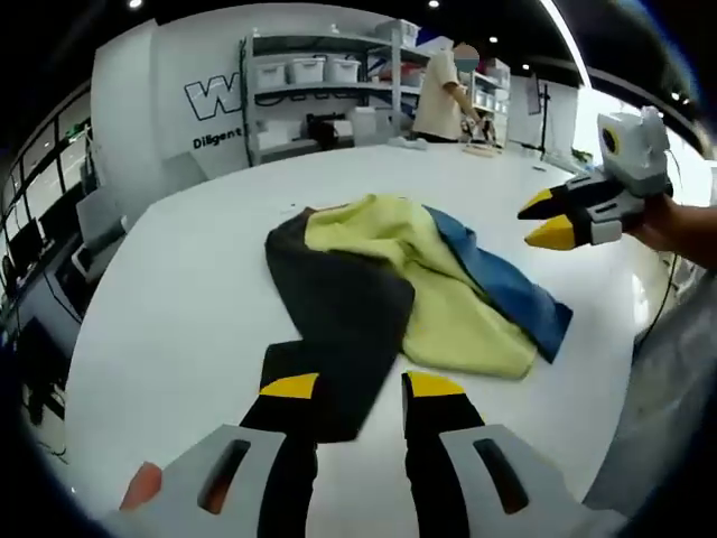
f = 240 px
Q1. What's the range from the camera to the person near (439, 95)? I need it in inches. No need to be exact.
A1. Looks like 47 in.

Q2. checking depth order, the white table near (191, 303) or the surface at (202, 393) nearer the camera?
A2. That would be the surface at (202, 393).

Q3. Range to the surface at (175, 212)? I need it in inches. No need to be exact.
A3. 20 in.

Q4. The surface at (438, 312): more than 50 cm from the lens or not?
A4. No

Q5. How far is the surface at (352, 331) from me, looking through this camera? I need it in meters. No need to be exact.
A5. It's about 0.19 m away.

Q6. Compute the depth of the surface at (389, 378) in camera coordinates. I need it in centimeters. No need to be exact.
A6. Looks like 17 cm.

